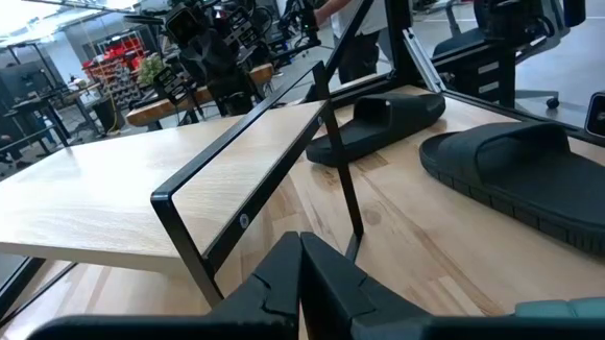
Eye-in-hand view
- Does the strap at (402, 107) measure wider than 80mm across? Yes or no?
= no
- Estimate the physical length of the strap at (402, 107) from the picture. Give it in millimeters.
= 108
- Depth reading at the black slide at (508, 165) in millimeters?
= 308
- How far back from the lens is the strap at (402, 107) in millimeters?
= 493
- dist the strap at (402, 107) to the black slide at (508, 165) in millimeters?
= 212
